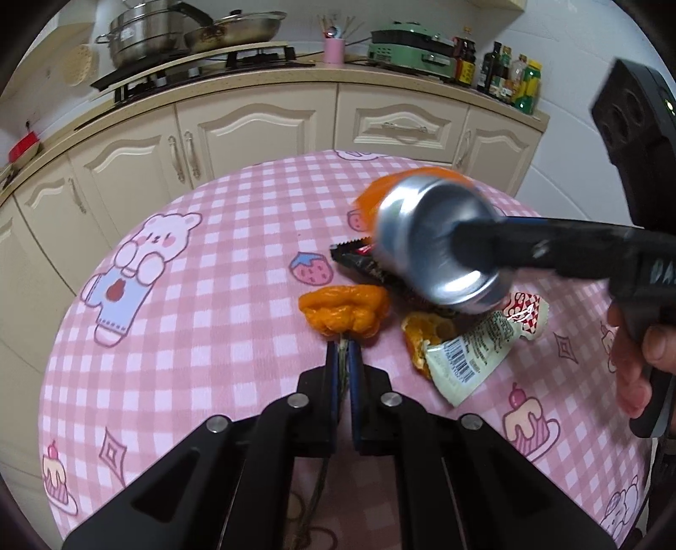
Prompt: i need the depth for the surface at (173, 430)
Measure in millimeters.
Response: 95 millimeters

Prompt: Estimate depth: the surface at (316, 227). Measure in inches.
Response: 7.7 inches

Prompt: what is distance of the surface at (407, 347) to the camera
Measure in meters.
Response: 0.136 meters

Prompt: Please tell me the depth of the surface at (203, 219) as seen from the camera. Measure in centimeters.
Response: 19.5 centimeters

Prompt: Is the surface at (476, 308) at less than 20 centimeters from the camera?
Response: Yes

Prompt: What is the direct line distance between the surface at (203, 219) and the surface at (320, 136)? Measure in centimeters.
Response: 52.4 centimeters

